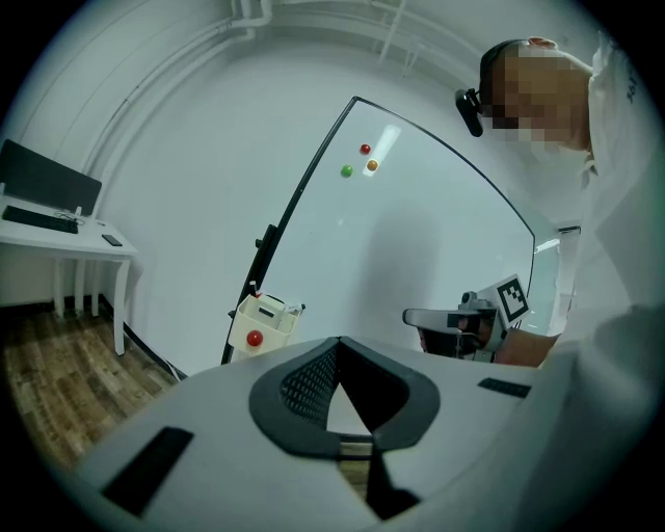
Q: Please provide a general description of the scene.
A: The photo shows a room with white walls, where a large whiteboard bears several round coloured magnets and a cream holder. A person stands on the right beside a handheld device with a black-and-white square marker. On the left, a white desk holds a monitor and a keyboard.
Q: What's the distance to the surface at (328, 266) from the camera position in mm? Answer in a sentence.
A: From where the picture was taken, the surface at (328, 266) is about 398 millimetres away.
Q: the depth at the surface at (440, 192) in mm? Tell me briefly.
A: The surface at (440, 192) sits 431 millimetres from the camera.
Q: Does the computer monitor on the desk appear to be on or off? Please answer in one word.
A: Off
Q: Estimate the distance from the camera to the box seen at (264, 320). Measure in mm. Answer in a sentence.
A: The camera is separated from the box seen at (264, 320) by 283 millimetres.
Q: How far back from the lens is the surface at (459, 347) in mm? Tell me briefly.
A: The scene depth at the surface at (459, 347) is 196 millimetres.
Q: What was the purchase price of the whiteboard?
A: The photo cannot show this.
